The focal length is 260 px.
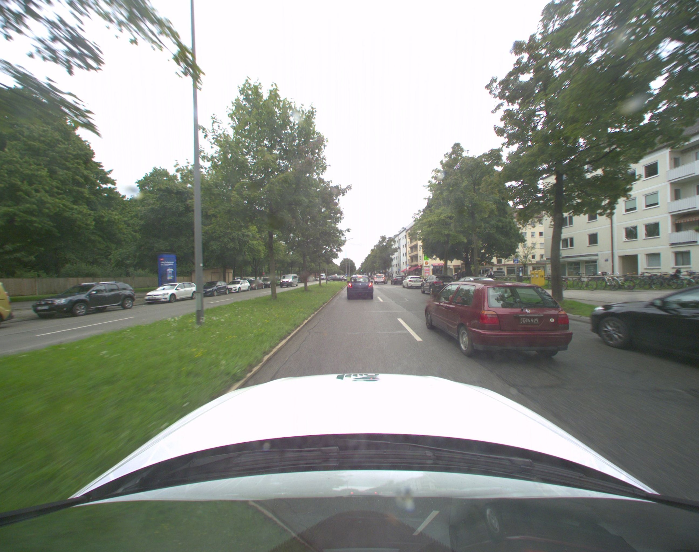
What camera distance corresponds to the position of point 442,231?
2303 cm

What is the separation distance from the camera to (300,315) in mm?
8404

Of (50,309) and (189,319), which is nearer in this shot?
(189,319)

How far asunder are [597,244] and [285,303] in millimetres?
38155

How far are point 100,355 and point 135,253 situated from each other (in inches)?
1221

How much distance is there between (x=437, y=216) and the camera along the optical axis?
76.4 feet

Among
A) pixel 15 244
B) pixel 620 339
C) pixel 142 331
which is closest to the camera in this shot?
pixel 620 339

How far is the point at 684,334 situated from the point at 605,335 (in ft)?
4.84

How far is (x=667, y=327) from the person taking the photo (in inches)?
176

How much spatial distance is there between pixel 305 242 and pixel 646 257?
33728mm

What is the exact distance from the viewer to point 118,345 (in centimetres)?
495

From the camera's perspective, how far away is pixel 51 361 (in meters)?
3.87

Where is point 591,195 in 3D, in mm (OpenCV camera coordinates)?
(11474, -3754, 12644)

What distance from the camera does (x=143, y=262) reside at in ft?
92.7

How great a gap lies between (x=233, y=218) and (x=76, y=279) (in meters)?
37.2

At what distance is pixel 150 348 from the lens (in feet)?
15.7

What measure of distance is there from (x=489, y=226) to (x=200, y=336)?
32.1 meters

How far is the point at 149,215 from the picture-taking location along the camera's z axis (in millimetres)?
24997

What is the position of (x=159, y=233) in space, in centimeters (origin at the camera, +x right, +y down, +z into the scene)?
(-2244, -462, 3014)

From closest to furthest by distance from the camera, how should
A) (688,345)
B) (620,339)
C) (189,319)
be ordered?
(688,345) → (620,339) → (189,319)

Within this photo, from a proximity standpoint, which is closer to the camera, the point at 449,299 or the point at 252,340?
the point at 252,340

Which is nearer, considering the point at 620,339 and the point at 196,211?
the point at 620,339

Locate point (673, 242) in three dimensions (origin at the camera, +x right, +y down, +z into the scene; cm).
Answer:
(2922, -291, 2396)
